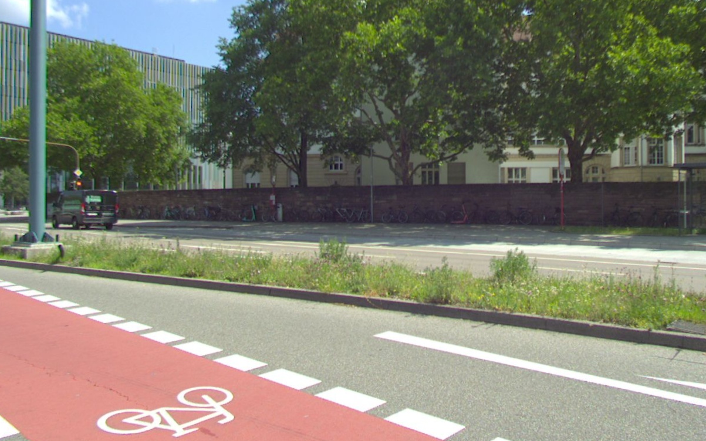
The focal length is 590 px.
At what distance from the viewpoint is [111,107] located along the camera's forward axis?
165ft

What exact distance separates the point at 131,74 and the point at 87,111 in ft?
22.1

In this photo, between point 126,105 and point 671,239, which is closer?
point 671,239

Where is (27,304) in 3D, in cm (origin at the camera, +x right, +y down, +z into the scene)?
(-443, 110, 838)

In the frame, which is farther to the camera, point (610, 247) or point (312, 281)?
point (610, 247)

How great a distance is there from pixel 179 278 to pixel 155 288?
37 centimetres

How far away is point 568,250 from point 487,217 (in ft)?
42.2

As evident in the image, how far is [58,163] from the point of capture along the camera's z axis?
2163 inches

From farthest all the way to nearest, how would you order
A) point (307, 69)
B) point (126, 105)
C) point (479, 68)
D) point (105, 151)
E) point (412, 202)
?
1. point (105, 151)
2. point (126, 105)
3. point (412, 202)
4. point (307, 69)
5. point (479, 68)

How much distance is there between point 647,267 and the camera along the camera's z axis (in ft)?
44.2

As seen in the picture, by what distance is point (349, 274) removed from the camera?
29.9ft

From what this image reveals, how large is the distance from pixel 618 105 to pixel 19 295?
2275 cm

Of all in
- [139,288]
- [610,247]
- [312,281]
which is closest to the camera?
[312,281]

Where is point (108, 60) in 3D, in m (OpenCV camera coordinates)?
(-22.15, -14.20, 54.19)

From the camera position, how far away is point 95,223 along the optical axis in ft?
111

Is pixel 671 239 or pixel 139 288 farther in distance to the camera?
pixel 671 239

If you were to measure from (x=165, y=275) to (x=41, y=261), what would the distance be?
13.7ft

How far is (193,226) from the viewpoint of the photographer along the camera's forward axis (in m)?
39.9

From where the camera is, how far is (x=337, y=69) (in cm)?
2697

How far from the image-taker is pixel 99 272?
10.8m

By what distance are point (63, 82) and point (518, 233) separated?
44.6 meters

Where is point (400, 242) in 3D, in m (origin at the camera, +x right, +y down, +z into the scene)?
(1.98, 0.86, 24.01)

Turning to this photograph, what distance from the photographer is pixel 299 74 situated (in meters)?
31.3
